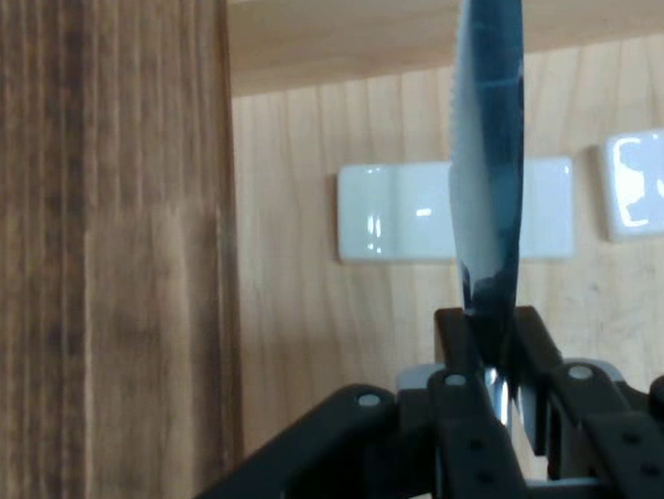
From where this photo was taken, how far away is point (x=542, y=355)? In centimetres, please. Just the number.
16.2

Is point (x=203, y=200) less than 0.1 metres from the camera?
No

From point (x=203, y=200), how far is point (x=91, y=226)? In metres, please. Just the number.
0.041

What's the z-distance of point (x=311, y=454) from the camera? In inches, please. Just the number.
4.9

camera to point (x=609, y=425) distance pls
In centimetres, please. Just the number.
12.0

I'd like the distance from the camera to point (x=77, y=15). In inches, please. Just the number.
11.8

